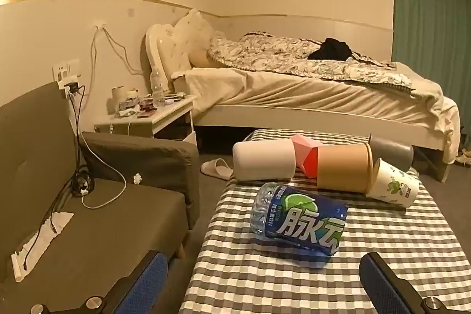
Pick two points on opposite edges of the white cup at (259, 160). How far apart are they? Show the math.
Actual size: about 10.4 cm
Endpoints: (233, 161), (295, 159)
Size in pixels = sqrt((295 - 233)^2 + (161 - 159)^2) = 62 px
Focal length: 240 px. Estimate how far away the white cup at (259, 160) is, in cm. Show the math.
Distance from the camera = focal length * actual size / size in pixels = 240 * 10.4 / 62 = 40.3 cm
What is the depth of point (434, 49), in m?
2.04
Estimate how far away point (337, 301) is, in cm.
22.5
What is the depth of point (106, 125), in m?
0.93
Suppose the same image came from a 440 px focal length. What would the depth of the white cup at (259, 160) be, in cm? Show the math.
Distance from the camera = focal length * actual size / size in pixels = 440 * 10.4 / 62 = 73.8 cm
